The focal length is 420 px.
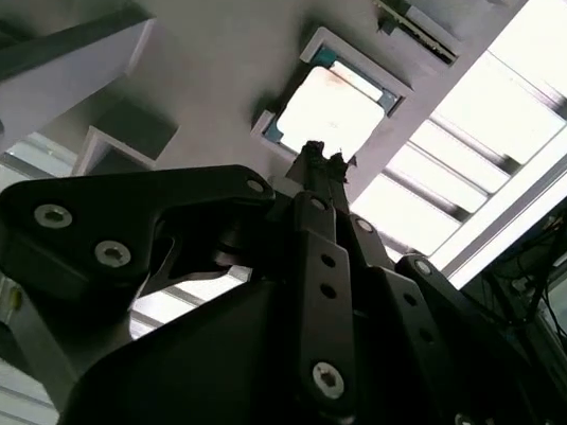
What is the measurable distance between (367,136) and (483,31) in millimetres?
73

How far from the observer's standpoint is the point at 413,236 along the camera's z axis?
27.1cm

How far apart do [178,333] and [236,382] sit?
0.012 metres

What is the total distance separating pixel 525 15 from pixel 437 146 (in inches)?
2.96

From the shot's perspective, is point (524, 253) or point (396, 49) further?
point (524, 253)

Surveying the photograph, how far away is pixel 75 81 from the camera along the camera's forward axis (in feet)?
0.497

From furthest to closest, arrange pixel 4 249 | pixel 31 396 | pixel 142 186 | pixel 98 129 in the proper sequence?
pixel 31 396 > pixel 98 129 > pixel 142 186 > pixel 4 249

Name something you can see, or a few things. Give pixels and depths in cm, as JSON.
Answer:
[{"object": "cpu", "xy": [332, 110], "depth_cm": 20.6}, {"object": "tray", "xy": [211, 47], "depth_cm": 20.7}]

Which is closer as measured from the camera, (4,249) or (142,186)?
(4,249)

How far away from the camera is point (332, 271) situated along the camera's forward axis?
0.090m

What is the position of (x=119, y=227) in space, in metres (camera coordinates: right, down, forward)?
(-0.031, 0.003, 0.080)

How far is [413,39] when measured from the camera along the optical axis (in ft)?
0.587

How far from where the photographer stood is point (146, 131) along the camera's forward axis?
0.703ft

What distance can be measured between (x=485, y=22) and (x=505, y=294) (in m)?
1.058

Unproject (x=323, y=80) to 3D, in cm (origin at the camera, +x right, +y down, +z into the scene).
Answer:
(1.9, -6.3, 19.8)

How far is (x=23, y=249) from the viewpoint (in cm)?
6.9

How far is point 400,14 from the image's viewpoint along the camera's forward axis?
6.84 inches

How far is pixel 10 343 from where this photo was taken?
8.0 centimetres
